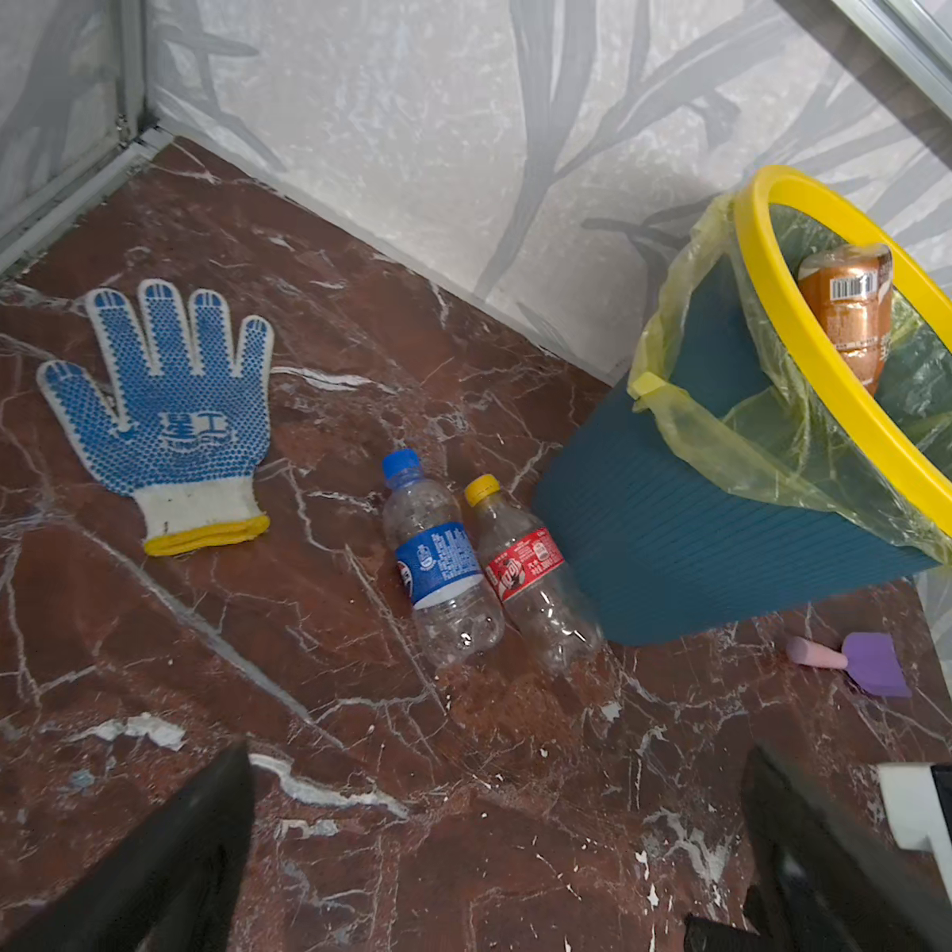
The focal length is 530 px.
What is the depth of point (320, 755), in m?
0.344
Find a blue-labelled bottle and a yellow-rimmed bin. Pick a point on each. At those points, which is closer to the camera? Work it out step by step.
Blue-labelled bottle: pixel (460, 623), depth: about 37.1 cm
Yellow-rimmed bin: pixel (746, 490), depth: about 28.1 cm
Comparison: 28.1 < 37.1
Answer: yellow-rimmed bin
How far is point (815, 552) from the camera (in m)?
0.313
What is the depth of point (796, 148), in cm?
49.4
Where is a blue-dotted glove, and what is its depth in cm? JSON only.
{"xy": [174, 444], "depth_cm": 38.4}
